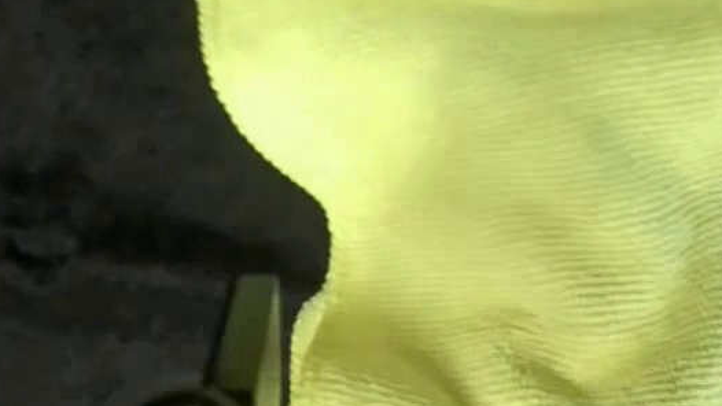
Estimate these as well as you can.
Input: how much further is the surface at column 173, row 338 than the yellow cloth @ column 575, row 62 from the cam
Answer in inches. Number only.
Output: 3.2
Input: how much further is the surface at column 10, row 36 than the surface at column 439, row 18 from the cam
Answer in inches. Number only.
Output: 1.8
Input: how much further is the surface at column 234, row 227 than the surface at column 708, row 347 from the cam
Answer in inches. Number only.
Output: 3.0
